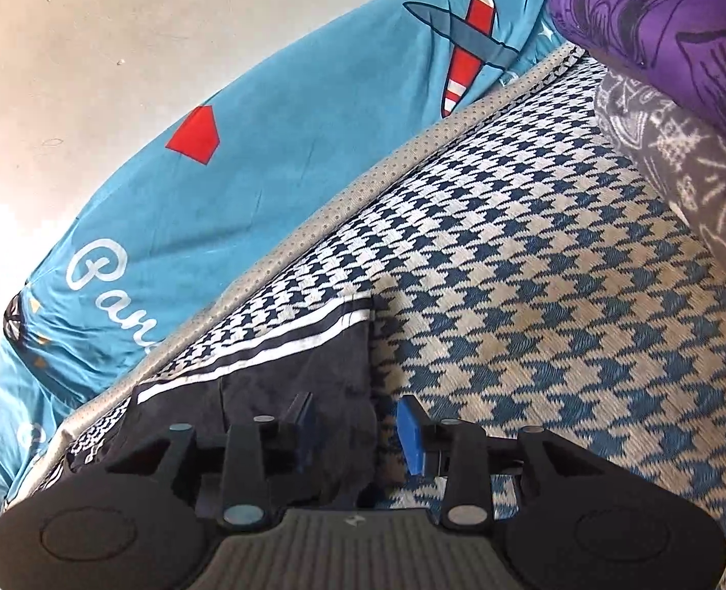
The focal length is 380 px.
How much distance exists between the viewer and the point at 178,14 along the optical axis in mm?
311

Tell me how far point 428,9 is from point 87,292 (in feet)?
1.575

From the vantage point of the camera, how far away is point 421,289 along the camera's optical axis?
0.234 metres

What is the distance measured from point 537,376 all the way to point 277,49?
0.421 meters

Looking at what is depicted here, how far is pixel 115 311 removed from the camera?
1.147ft

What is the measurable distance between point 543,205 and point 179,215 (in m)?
0.319

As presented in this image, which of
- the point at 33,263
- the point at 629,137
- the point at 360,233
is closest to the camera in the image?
the point at 629,137

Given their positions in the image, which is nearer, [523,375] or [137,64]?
[523,375]

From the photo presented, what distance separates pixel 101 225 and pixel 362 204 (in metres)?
0.270

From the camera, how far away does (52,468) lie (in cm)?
33.9

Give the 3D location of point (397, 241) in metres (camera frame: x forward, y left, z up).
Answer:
(0.281, -0.026, 0.040)

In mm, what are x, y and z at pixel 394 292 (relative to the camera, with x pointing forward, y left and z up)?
(243, -20, 2)

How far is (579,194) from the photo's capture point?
0.695 feet

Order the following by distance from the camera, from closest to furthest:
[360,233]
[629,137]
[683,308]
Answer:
[683,308] < [629,137] < [360,233]

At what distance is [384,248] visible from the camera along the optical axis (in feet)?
0.927

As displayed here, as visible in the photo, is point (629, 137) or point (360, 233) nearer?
point (629, 137)

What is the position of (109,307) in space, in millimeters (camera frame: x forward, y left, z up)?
(346, 272, -11)

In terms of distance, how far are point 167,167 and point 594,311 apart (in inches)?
14.63

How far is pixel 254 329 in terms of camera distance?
30.1 cm

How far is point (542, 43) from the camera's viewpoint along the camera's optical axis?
0.350m

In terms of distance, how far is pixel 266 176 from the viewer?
0.348 metres

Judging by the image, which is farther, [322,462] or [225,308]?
[225,308]

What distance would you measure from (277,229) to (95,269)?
0.203 metres
